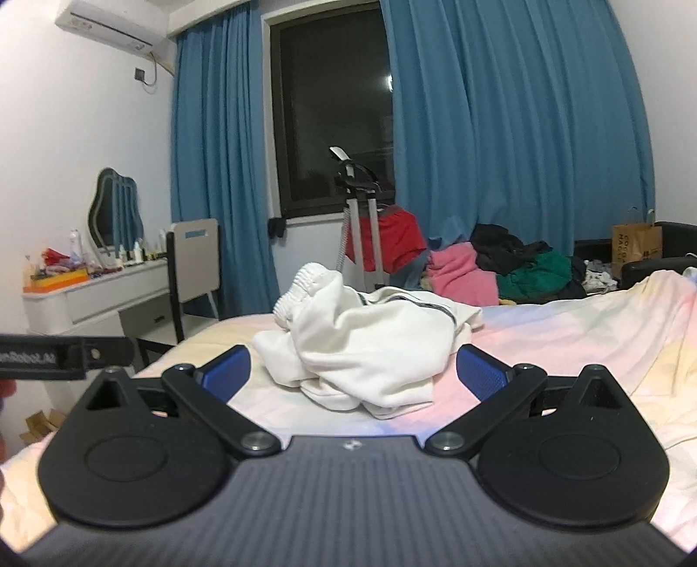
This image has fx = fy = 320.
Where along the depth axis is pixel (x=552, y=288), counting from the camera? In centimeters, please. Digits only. 106
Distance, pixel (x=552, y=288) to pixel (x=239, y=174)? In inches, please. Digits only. 74
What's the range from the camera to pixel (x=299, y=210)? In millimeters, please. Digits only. 2064
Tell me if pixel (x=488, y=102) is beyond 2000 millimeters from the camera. no
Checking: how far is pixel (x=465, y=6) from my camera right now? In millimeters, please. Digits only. 1349
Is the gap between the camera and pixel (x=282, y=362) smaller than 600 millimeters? yes
